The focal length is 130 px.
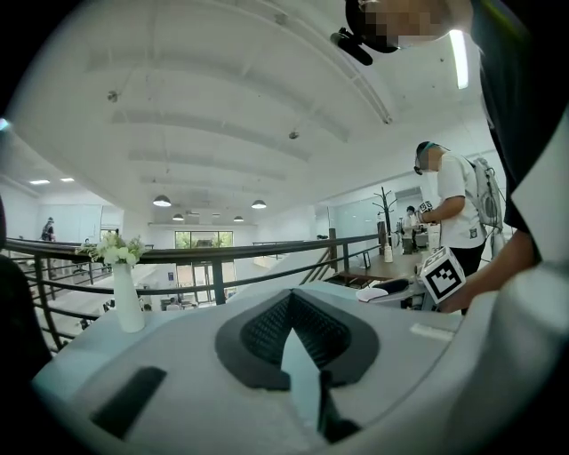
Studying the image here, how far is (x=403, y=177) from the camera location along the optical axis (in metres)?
2.465

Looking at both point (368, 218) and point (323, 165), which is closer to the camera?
point (323, 165)

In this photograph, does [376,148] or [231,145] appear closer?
[376,148]

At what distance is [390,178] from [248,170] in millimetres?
4213

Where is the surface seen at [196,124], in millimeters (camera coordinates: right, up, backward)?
(-2125, 2299, -2269)

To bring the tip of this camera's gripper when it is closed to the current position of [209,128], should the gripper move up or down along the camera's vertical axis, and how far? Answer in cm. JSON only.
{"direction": "up", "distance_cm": 231.7}

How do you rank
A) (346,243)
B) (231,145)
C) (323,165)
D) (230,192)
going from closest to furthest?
(346,243) < (231,145) < (323,165) < (230,192)

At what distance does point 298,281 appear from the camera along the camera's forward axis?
9.695 feet

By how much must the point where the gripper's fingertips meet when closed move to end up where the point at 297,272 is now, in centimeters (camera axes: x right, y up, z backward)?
(6.2, -35.8, -102.8)

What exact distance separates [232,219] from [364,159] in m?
5.856

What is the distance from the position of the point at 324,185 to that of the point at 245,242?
460.5 cm

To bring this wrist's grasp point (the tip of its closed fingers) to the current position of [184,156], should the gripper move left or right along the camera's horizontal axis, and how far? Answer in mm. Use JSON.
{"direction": "left", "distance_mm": 3169}

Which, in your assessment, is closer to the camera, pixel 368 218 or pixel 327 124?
pixel 327 124

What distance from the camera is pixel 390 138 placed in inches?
88.42

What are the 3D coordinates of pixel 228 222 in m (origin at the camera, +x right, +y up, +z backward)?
(-2.903, 0.139, -6.138)

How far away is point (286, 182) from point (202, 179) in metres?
3.265

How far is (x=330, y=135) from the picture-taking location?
312.8cm

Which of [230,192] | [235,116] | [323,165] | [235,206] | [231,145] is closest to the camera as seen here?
[235,116]

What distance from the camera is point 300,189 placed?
15.029ft

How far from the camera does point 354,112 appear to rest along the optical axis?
7.425 ft

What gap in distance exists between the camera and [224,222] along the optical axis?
19.774 feet

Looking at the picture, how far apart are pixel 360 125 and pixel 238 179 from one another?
4.377m

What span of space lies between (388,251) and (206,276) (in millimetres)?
7813

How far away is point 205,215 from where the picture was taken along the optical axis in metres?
5.532

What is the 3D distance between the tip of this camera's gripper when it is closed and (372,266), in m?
1.366

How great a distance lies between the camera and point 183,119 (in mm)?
2045

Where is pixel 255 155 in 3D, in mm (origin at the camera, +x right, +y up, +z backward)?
(-1046, 2161, -3834)
